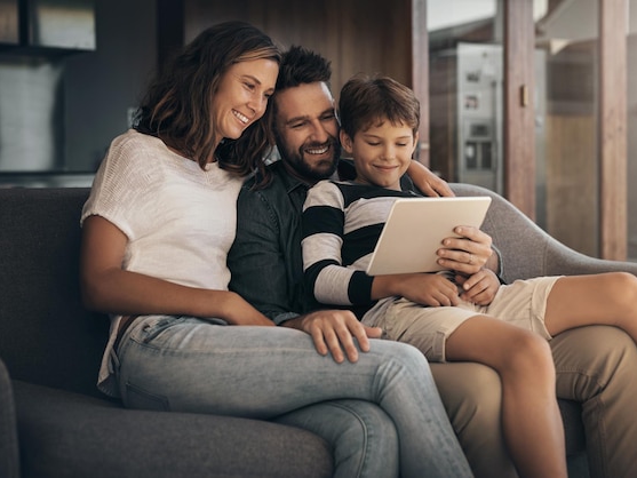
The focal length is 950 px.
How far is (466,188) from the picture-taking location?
2.65 m

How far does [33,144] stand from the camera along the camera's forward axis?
518cm

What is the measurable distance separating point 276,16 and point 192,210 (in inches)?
109

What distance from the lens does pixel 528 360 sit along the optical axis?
66.7 inches

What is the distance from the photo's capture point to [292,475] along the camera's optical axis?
1569mm

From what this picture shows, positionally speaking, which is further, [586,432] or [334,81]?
[334,81]

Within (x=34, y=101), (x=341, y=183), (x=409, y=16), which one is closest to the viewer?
(x=341, y=183)

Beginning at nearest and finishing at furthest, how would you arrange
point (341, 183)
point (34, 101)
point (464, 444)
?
point (464, 444) < point (341, 183) < point (34, 101)

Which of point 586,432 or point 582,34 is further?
point 582,34

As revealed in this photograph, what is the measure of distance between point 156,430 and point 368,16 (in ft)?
11.6

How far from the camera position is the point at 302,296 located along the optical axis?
2139 millimetres

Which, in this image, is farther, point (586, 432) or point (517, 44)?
point (517, 44)

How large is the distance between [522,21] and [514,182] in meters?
0.80

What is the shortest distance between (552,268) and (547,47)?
2.46 metres

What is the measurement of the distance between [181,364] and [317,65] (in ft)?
3.03

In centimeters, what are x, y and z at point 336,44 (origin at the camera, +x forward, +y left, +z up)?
(473, -9, 98)

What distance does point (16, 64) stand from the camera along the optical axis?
5111mm

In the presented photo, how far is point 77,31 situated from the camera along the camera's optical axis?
15.9ft

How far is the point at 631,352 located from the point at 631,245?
11.2ft

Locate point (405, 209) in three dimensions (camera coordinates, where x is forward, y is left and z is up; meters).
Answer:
(1.76, -0.16, 0.05)

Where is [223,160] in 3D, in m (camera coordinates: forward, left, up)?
(2.15, 0.21, 0.18)

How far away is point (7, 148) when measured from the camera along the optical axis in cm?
511

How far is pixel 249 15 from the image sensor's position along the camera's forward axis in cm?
443
